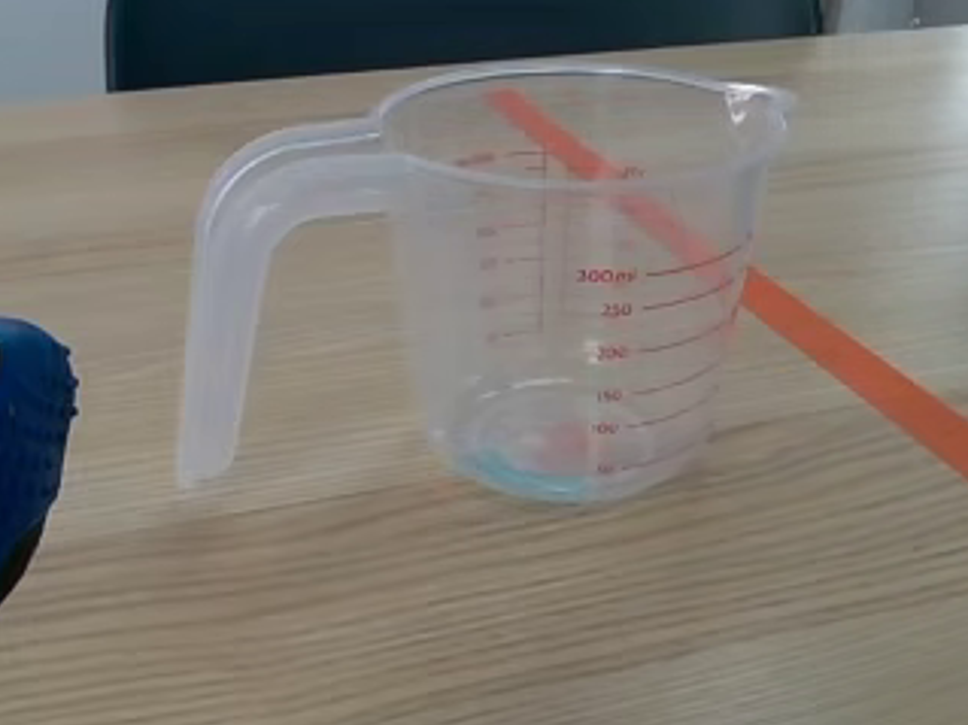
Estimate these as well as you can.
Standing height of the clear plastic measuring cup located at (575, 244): 3.5 in
